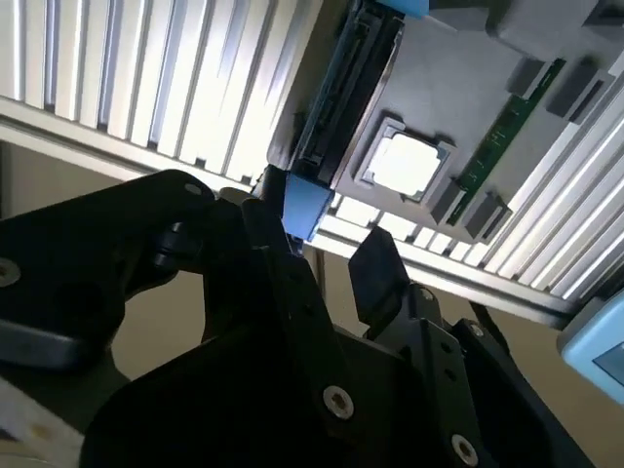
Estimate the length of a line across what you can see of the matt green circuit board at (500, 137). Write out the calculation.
Real size ≈ 1.8 cm
Endpoints: (490, 130), (509, 144)
Size in the image = sqrt((509 - 490)^2 + (144 - 130)^2) = 24 px
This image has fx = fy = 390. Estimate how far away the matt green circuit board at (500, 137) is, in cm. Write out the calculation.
Distance = focal length * real size / size in the image = 390 * 1.8 / 24 = 29.2 cm
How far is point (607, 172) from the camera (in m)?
0.314
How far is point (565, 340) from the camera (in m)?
0.380
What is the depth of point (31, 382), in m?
0.058
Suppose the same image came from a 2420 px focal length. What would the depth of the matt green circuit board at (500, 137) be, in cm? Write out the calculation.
Distance = focal length * real size / size in the image = 2420 * 1.8 / 24 = 181.5 cm
